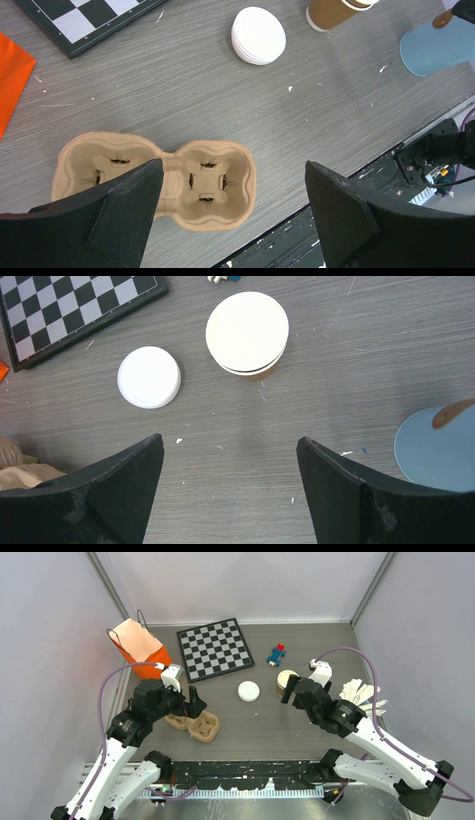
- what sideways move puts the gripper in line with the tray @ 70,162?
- 165 mm to the left
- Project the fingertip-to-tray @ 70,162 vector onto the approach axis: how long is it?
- Approx. 51 mm
